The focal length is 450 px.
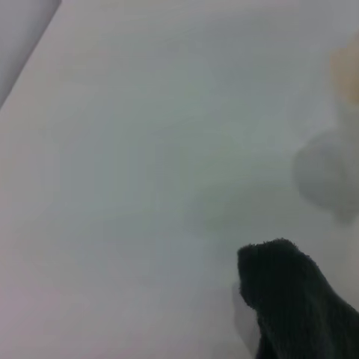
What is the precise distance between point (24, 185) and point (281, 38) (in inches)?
9.87

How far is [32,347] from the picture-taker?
0.275 metres

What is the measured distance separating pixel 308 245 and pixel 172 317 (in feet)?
0.288

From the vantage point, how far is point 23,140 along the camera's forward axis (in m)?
0.416

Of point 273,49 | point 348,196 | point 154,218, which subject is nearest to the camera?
point 348,196

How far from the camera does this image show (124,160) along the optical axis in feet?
1.173

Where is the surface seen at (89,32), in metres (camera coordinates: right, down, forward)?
(-0.099, -0.163, 0.513)

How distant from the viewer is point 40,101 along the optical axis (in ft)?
1.477

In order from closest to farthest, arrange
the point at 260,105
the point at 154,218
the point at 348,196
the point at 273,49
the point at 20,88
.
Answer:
the point at 348,196
the point at 154,218
the point at 260,105
the point at 273,49
the point at 20,88

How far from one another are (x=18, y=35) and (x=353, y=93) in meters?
0.407

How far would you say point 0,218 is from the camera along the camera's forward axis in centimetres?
35.7

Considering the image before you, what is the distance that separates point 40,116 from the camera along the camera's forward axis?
1.419 feet

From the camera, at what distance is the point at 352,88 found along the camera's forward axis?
0.250m

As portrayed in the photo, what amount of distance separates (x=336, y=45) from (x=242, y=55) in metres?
0.079

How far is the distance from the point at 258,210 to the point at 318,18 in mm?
210

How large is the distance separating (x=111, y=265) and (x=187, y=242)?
0.051 metres

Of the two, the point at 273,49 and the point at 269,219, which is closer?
the point at 269,219

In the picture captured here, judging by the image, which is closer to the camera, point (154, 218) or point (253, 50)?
point (154, 218)

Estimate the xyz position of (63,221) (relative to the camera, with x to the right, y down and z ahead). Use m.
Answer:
(-0.084, 0.031, 0.335)

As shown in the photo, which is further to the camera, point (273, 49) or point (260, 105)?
point (273, 49)

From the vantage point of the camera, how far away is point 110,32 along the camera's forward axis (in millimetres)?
500

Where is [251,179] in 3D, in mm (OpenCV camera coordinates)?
(49, 0, 305)

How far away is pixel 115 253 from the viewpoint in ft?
0.984
